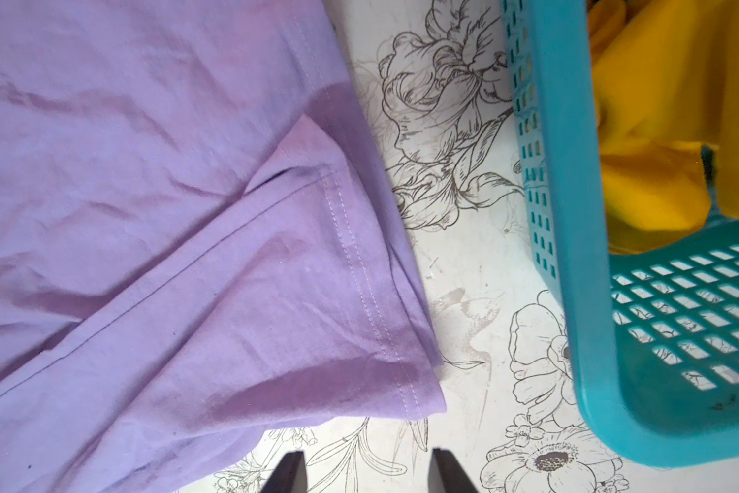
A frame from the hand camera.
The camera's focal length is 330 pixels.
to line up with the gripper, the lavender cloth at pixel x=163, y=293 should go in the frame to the right.
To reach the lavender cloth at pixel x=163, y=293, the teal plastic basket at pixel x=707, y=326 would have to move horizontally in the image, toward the left.
